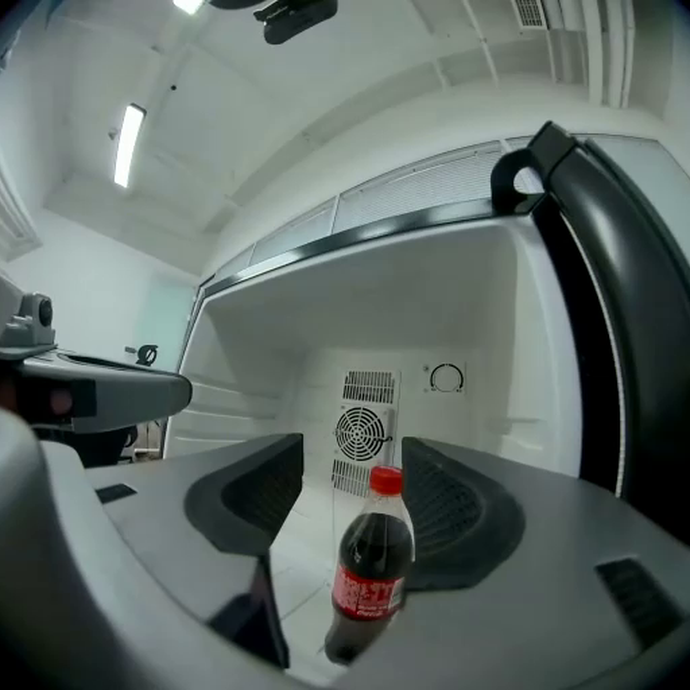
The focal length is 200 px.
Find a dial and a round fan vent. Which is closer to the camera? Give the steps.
Dial: at (448, 380), depth ≈ 26.2 cm
Round fan vent: at (361, 438), depth ≈ 28.9 cm
Comparison: 26.2 < 28.9
Answer: dial
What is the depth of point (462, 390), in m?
0.25
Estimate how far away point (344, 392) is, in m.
0.33
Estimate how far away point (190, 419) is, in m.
0.23
